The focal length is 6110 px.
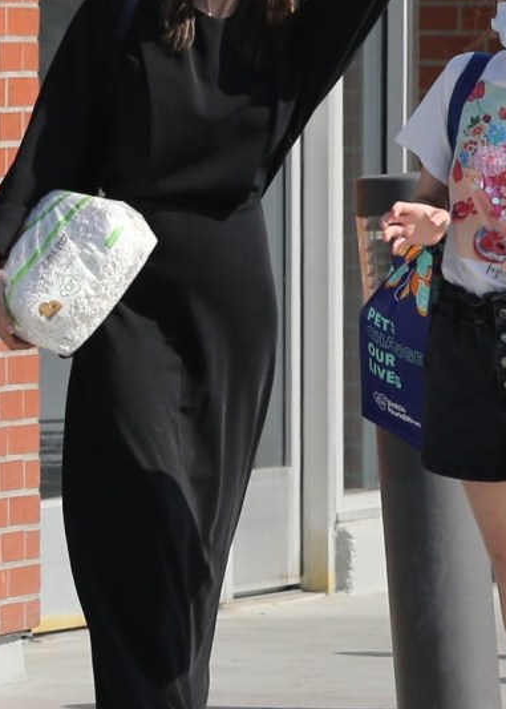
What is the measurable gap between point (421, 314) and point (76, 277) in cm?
105

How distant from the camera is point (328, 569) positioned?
18.9 m

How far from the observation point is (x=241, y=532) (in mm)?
18442

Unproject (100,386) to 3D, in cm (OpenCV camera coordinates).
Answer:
(-30, 6, 1212)

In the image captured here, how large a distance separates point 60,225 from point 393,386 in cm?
116

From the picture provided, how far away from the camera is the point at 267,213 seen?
61.1ft

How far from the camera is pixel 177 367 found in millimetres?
12237

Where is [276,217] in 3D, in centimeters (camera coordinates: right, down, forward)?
(7, -42, 1876)

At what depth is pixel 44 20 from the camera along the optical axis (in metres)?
17.1

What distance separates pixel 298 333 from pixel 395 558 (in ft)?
18.5

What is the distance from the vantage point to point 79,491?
1221 centimetres

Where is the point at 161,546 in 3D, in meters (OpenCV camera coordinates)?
(-0.18, 0.38, 12.12)

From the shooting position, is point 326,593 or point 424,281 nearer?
point 424,281

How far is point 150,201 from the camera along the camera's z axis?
12.2 meters

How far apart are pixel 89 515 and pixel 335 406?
6731 millimetres

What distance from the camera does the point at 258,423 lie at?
12572 millimetres

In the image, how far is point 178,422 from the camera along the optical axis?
12.2 meters

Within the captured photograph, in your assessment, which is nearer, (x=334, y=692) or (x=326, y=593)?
(x=334, y=692)

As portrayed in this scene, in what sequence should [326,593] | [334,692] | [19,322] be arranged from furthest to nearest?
1. [326,593]
2. [334,692]
3. [19,322]

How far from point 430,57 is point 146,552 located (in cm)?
767

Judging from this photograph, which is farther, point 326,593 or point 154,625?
point 326,593

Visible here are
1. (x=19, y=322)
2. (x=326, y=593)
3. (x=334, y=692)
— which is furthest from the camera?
(x=326, y=593)

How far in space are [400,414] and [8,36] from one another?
3.28 metres
